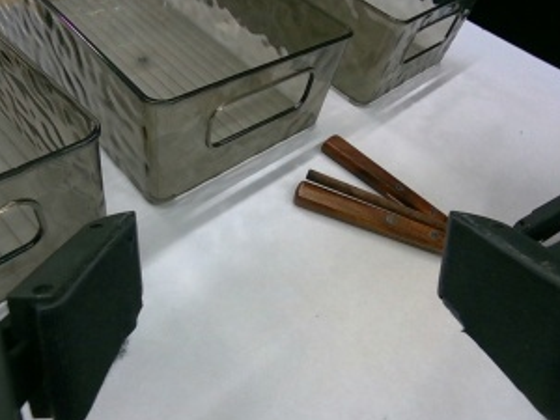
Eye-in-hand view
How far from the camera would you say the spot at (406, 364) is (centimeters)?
21.1 centimeters.
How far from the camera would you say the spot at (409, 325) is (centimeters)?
22.6 centimeters.
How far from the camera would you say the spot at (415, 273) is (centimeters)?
24.9 centimeters.
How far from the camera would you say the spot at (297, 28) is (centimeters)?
28.9 centimeters.
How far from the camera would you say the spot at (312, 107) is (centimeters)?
28.8 centimeters.
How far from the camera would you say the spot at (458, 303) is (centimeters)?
9.5 centimeters.
